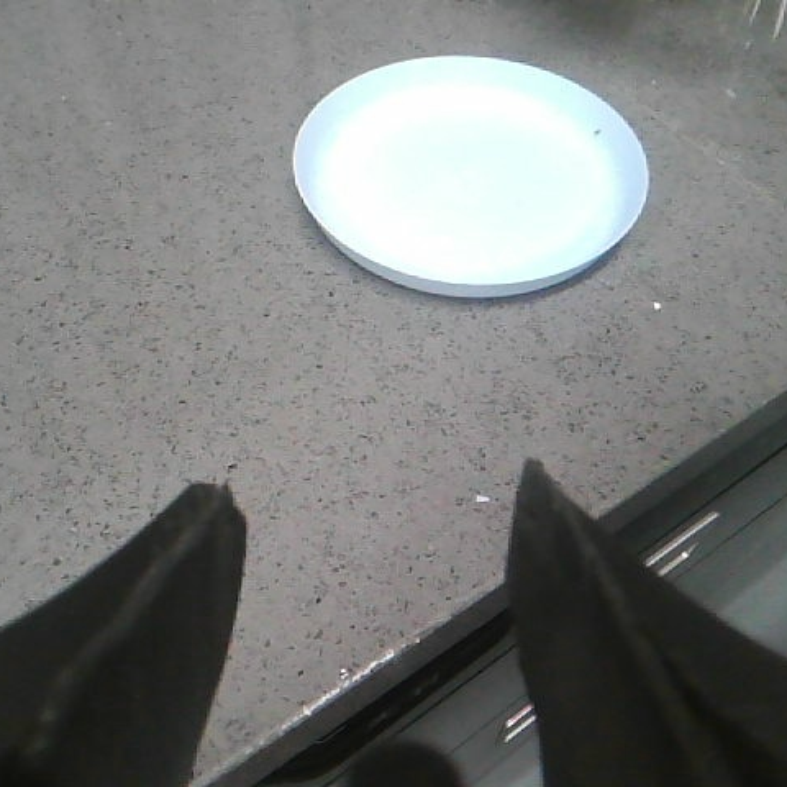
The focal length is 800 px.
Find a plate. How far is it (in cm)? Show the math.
Position in the image: (461, 176)
Edge pixels: (295, 176), (646, 176)
Span in pixels = 646 - 295 = 351 px
Real span ≈ 18.1 cm
Depth = focal length · real span / span in pixels = 800 · 18.1 / 351 = 41.3 cm
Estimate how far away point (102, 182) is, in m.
0.44
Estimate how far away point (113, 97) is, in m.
0.49
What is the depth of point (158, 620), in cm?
8.7
